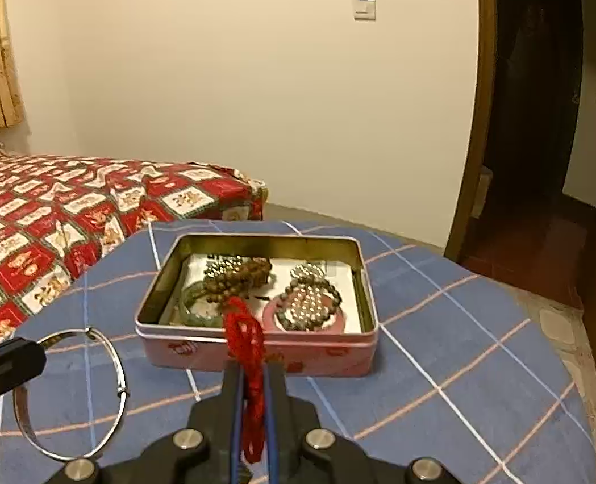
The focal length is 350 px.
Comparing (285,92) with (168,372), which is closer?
(168,372)

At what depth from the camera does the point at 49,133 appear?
73.87 inches

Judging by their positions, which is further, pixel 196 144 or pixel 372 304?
pixel 196 144

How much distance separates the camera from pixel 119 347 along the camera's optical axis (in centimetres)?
28.4

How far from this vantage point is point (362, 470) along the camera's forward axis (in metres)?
0.06

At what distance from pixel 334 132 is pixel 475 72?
0.65 m

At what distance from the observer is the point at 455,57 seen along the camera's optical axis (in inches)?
42.51

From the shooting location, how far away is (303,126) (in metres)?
1.47

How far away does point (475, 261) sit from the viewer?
62.21 inches

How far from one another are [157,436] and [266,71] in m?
1.49

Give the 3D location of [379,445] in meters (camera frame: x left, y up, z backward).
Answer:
(-0.065, -0.144, -0.217)

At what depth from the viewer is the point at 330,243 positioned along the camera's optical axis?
38.5cm

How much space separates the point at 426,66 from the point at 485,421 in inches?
50.17

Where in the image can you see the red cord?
(244, 337)

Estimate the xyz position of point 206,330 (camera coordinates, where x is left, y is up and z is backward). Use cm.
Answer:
(6.9, -6.7, -25.3)

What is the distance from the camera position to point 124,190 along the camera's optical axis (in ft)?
1.97

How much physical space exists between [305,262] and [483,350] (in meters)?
0.22

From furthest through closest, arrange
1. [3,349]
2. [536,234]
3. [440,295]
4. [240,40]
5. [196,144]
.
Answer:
1. [536,234]
2. [196,144]
3. [240,40]
4. [440,295]
5. [3,349]
